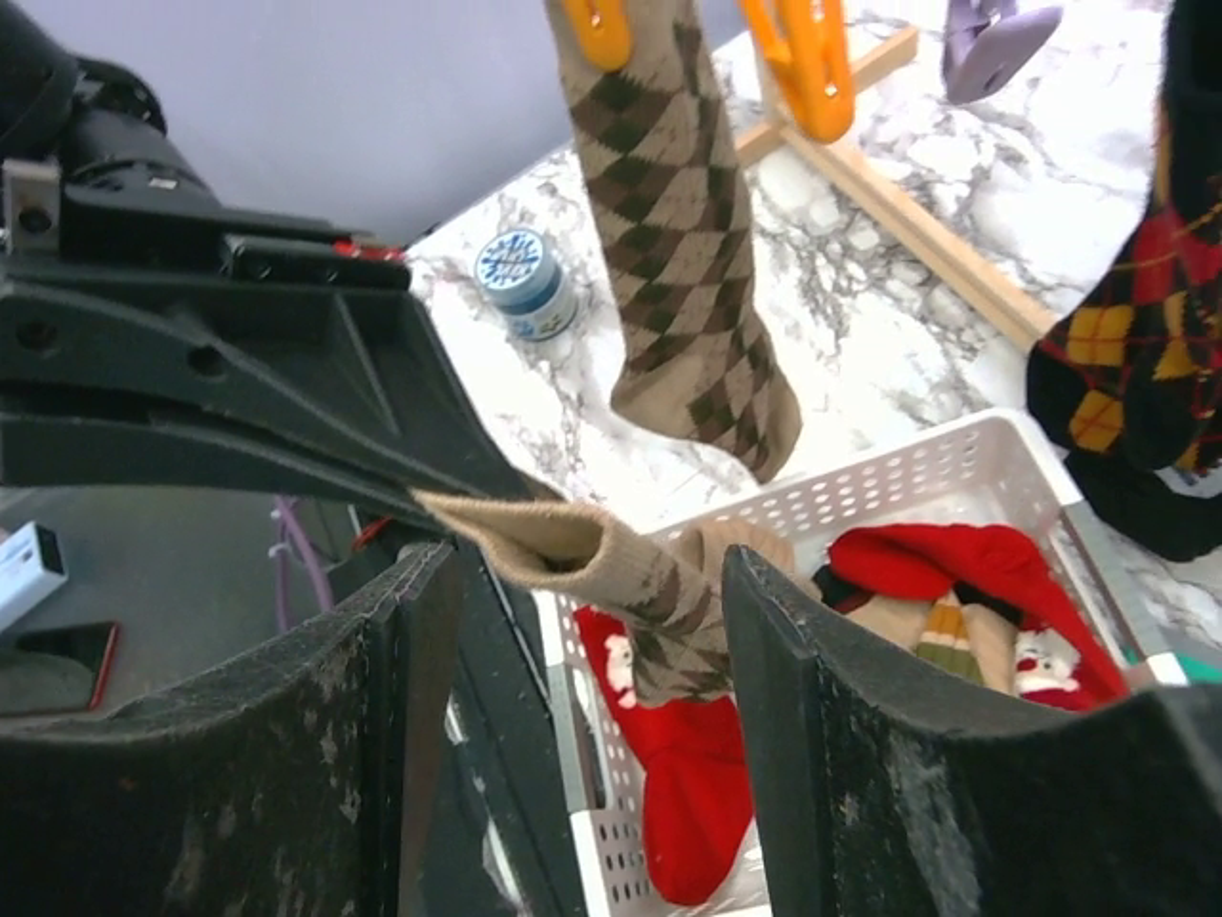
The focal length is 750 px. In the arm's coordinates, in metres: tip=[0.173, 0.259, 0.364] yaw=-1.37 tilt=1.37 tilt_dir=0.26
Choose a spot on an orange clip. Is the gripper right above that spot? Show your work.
Orange clip: at (808, 52)
Spot straight below the gripper: (600, 575)
Error right in the picture ≈ 0.059 m
Error up in the picture ≈ 0.116 m
Picture right, in the arm's axes = (cos(yaw), sin(yaw)) = (cos(-1.37), sin(-1.37)) = (0.199, -0.980)
Picture up, in the arm's axes = (-sin(yaw), cos(yaw)) = (0.980, 0.199)
Move = error right × picture right + error up × picture up = 0.059 × (0.199, -0.980) + 0.116 × (0.980, 0.199) = (0.125, -0.035) m
New position = tip + move = (0.173, 0.259) + (0.125, -0.035) = (0.298, 0.224) m
Length of the move = √(0.125² + (-0.035)²) = 0.130 m
Lined up (within 0.02 m)? 0.130 ≥ 0.02, so no
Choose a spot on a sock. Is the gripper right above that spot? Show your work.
Sock: at (701, 381)
Spot straight below the gripper: (600, 575)
Error right in the picture ≈ 0.000 m
Error up in the picture ≈ 0.143 m
Picture right, in the arm's axes = (cos(yaw), sin(yaw)) = (cos(-1.37), sin(-1.37)) = (0.199, -0.980)
Picture up, in the arm's axes = (-sin(yaw), cos(yaw)) = (0.980, 0.199)
Move = error right × picture right + error up × picture up = 0.000 × (0.199, -0.980) + 0.143 × (0.980, 0.199) = (0.140, 0.028) m
New position = tip + move = (0.173, 0.259) + (0.140, 0.028) = (0.313, 0.287) m
Length of the move = √(0.140² + 0.028²) = 0.143 m
Lined up (within 0.02 m)? 0.143 ≥ 0.02, so no
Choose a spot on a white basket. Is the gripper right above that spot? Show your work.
White basket: at (982, 469)
Spot straight below the gripper: (600, 575)
Error right in the picture ≈ 0.138 m
Error up in the picture ≈ 0.159 m
Picture right, in the arm's axes = (cos(yaw), sin(yaw)) = (cos(-1.37), sin(-1.37)) = (0.199, -0.980)
Picture up, in the arm's axes = (-sin(yaw), cos(yaw)) = (0.980, 0.199)
Move = error right × picture right + error up × picture up = 0.138 × (0.199, -0.980) + 0.159 × (0.980, 0.199) = (0.183, -0.104) m
New position = tip + move = (0.173, 0.259) + (0.183, -0.104) = (0.356, 0.155) m
Length of the move = √(0.183² + (-0.104)²) = 0.210 m
Lined up (within 0.02 m)? 0.210 ≥ 0.02, so no
